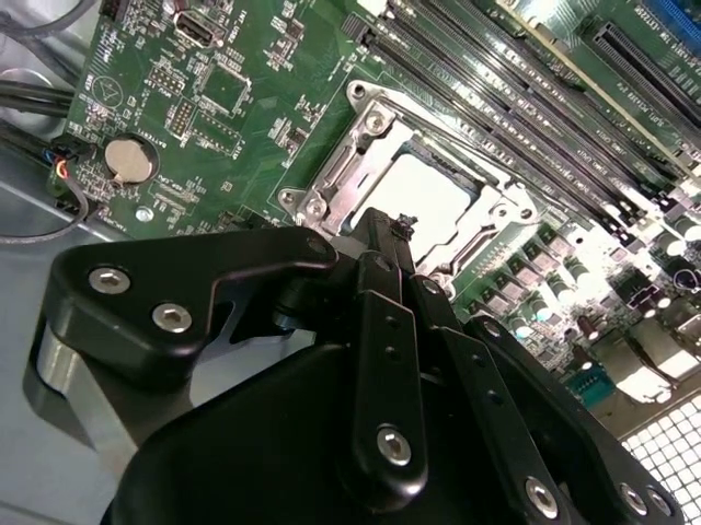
Estimate the camera's range to the cpu at pixel x=429, y=197.
18.8 cm

Can you tell how far the point at x=264, y=224 is from the camera?
20.5 cm

Check whether the point at x=214, y=154 lies at a greater depth than the point at x=434, y=396.
yes

the depth at the point at x=118, y=346?
6.6 cm

Distance from camera: which is greater, the point at x=615, y=123 or the point at x=421, y=456?
the point at x=615, y=123

At what distance from the camera does the point at x=236, y=321 appear?
9.7 cm

distance the point at x=615, y=123 and the cpu at pixel x=429, y=197
8.0 cm

